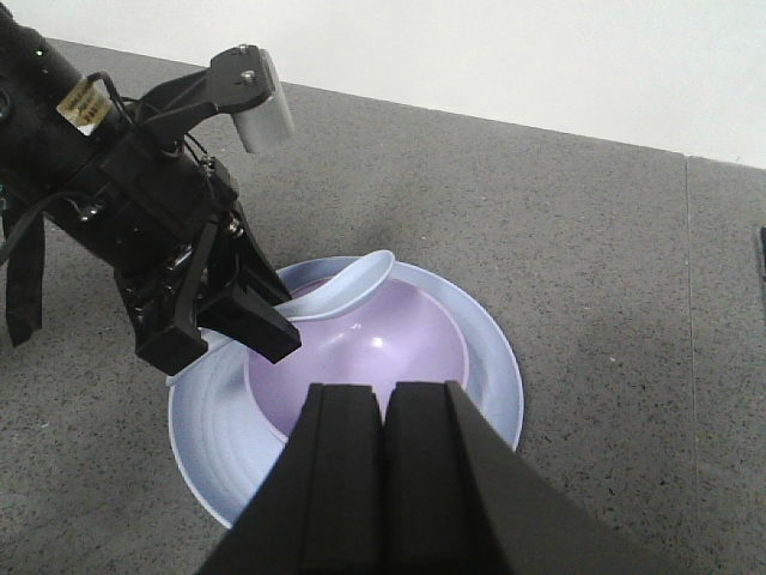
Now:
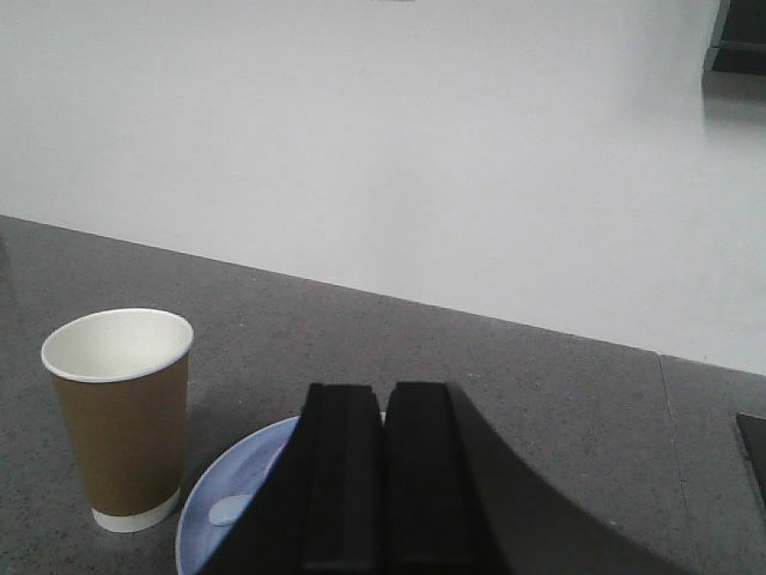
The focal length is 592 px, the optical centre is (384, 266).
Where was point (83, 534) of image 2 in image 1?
[82, 400]
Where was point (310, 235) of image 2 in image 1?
[290, 31]
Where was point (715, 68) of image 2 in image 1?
out of view
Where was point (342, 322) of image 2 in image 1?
[334, 139]
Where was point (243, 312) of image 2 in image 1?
[224, 132]
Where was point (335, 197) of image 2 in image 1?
out of view
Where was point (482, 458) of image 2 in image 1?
on the gripper
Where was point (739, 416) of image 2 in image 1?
[763, 229]
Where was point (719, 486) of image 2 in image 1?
[730, 313]
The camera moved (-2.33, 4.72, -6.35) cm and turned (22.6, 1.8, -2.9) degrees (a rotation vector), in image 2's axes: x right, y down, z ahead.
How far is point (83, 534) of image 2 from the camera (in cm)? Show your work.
In image 1: (82, 400)
Lens distortion: small
With the camera's turn undone = (82, 400) rotated by (-22.6, -1.8, 2.9) degrees = (-17, 670)
Shift in y = 670 - 534 = 136 px
Pixels from centre = 670 - 266 = 404 px
Depth = (focal length · move down - pixels from centre · move ahead) / shift = (592 · 4.72 - 404 · (-6.35)) / 136 = (2794.24 - (-2565.4)) / 136 = 5359.64 / 136 = 39.4 cm
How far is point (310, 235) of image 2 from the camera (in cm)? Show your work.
In image 1: (290, 31)
Lens distortion: small
With the camera's turn undone = (290, 31) rotated by (-22.6, -1.8, 2.9) degrees = (284, 271)
Shift in y = 271 - 235 = 36 px
Pixels from centre = 271 - 266 = 5 px
Depth = (focal length · move down - pixels from centre · move ahead) / shift = (592 · 4.72 - 5 · (-6.35)) / 36 = (2794.24 - (-31.75)) / 36 = 2825.99 / 36 = 78.5 cm
